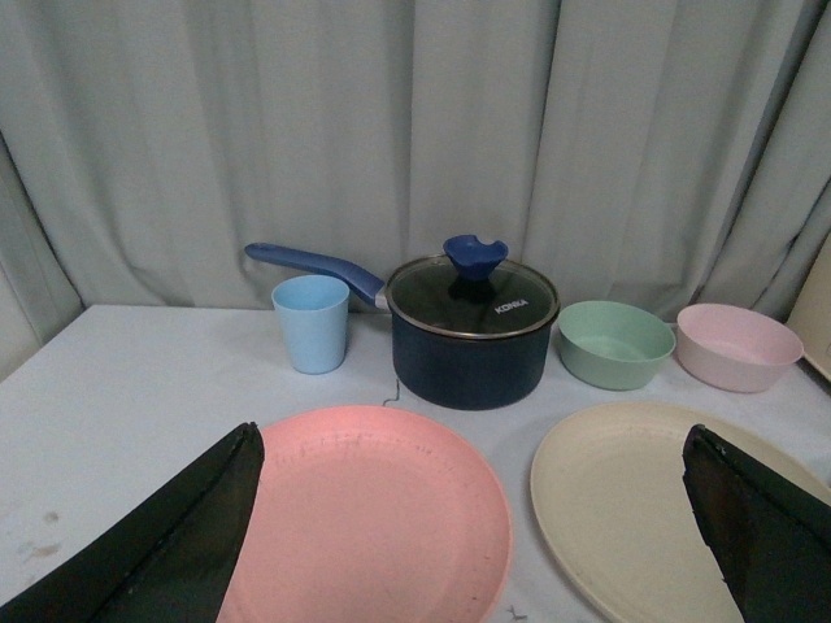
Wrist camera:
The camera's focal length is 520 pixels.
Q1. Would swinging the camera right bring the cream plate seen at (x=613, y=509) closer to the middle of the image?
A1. yes

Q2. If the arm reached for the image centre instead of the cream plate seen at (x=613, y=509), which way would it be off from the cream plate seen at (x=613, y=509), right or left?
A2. left

